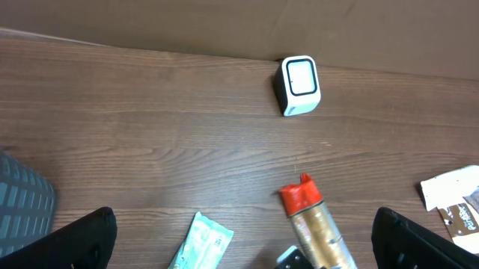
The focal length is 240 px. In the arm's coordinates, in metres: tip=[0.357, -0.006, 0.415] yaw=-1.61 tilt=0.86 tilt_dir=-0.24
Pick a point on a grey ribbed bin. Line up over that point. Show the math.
Grey ribbed bin: at (27, 193)
Where the gripper would land: (192, 228)
Offset right in the image: about -0.241 m
Offset up in the image: about 0.043 m
Image right, in the arm's axes = (cos(yaw), sin(yaw)) = (cos(-1.61), sin(-1.61)) = (-0.039, -0.999)
Image up, in the arm's axes = (-sin(yaw), cos(yaw)) = (0.999, -0.039)
Move = offset right * image right + offset up * image up = -0.241 * (-0.039, -0.999) + 0.043 * (0.999, -0.039) = (0.052, 0.239) m
Goal = tip + move = (0.357, -0.006) + (0.052, 0.239) = (0.409, 0.233) m
Length of the move = sqrt(0.052^2 + 0.239^2) = 0.245 m
Lined up to begin with (within 0.02 m)? 0.245 >= 0.02, so no
